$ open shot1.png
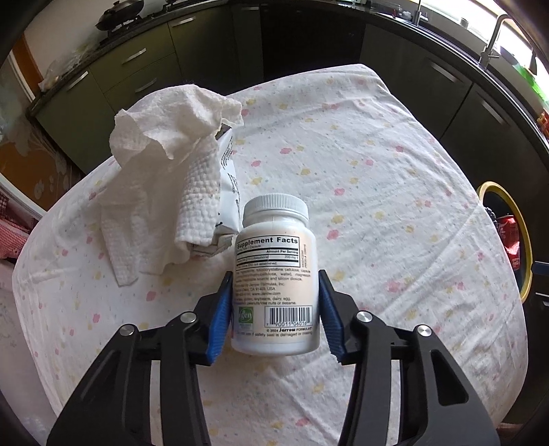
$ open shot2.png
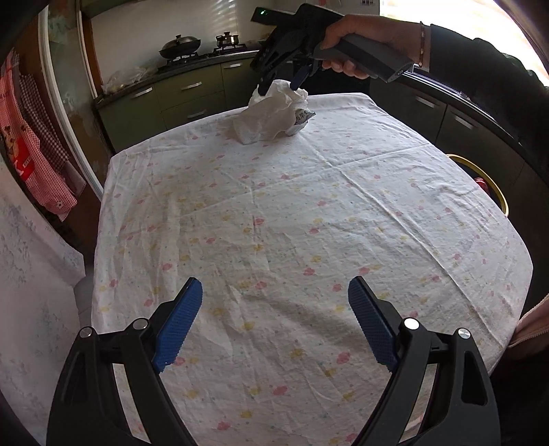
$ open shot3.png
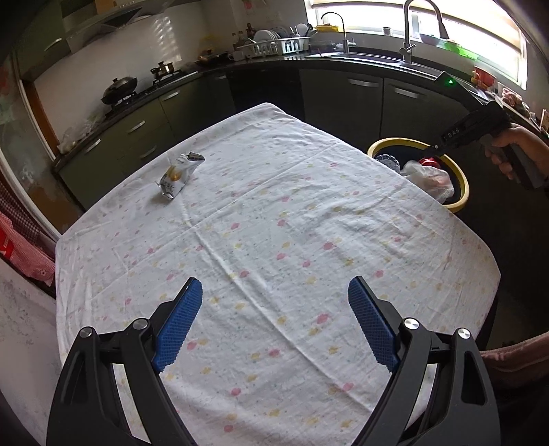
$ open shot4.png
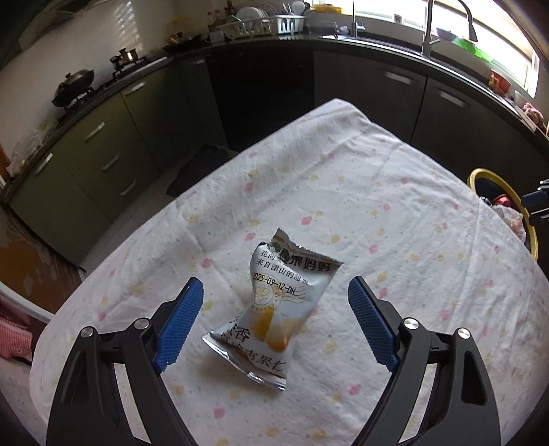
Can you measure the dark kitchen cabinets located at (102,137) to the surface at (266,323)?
123.2 centimetres.

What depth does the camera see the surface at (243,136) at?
113.1 centimetres.

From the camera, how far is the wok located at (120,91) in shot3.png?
95.9 centimetres.

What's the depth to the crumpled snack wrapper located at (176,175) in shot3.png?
30.2 centimetres.

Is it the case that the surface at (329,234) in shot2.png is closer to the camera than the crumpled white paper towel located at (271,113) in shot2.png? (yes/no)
Yes.

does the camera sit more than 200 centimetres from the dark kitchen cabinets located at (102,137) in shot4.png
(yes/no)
No.

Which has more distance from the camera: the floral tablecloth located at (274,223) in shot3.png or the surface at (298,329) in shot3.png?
The floral tablecloth located at (274,223) in shot3.png.

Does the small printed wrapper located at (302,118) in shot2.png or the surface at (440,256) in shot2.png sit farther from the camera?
The small printed wrapper located at (302,118) in shot2.png.

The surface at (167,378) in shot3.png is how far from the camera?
14.1 centimetres.

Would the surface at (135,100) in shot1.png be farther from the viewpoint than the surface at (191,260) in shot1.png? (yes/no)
Yes.

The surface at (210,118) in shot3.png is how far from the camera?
143.7 centimetres.

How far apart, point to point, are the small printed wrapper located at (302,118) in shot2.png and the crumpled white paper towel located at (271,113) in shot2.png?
6.4 centimetres.

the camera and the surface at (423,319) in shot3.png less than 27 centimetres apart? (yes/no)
Yes.

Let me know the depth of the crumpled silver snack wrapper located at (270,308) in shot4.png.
10.2 centimetres.

